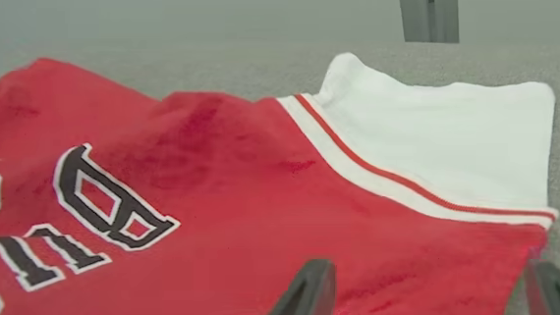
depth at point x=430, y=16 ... 66cm
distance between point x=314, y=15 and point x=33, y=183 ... 55cm
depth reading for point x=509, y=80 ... 28cm
